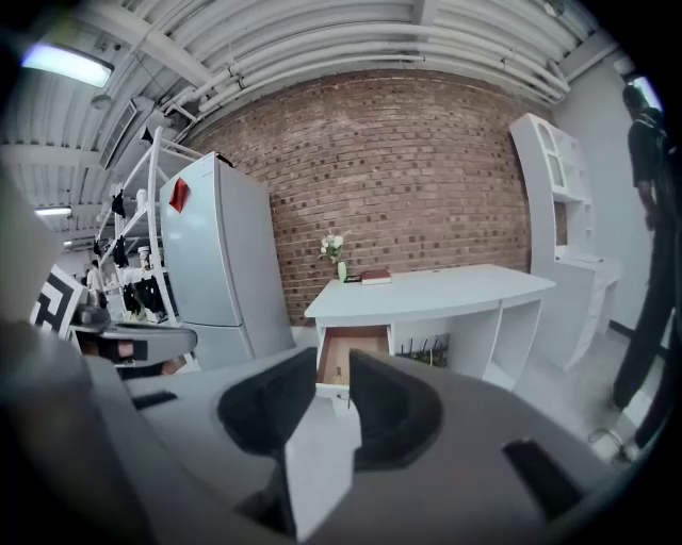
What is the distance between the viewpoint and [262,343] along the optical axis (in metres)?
0.84

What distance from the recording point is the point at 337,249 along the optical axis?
3.460 feet

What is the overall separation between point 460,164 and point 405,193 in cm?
55.5

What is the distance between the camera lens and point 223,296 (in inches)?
25.54

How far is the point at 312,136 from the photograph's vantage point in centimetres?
101.4

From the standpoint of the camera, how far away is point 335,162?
1039mm

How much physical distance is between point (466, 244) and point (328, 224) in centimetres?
105.7

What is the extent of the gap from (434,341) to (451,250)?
70.4 centimetres

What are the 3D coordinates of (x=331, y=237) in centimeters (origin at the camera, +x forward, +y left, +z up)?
(104.4, 3.1, 22.0)

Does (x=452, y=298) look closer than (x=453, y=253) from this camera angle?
Yes

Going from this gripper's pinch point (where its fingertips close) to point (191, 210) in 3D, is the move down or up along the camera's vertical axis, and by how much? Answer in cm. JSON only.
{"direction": "up", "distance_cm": 34.7}

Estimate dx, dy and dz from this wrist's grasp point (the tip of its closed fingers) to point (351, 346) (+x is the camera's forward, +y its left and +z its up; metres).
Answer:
(0.617, -0.076, -0.304)

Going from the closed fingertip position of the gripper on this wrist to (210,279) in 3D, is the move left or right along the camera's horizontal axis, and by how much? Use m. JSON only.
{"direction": "left", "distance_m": 0.581}

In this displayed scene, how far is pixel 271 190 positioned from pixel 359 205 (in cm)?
69.1

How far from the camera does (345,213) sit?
109.9 centimetres

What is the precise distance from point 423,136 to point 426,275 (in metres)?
1.05

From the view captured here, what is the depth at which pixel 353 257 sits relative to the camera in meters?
1.15

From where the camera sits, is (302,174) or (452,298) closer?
(452,298)

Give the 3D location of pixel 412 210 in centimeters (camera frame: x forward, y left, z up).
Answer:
(104.0, -54.0, 43.4)

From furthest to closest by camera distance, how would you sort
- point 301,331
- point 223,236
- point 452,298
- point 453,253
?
point 301,331 > point 453,253 > point 223,236 > point 452,298

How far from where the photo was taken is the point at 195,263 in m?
0.64

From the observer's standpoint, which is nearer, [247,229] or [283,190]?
[247,229]

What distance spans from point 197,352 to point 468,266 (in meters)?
1.95

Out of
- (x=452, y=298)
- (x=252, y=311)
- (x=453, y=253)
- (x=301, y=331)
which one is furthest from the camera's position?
(x=301, y=331)

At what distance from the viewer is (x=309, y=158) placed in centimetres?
104.9

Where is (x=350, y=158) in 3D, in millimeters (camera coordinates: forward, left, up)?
(1022, -97, 819)

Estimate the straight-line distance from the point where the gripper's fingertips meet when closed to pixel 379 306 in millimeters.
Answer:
540
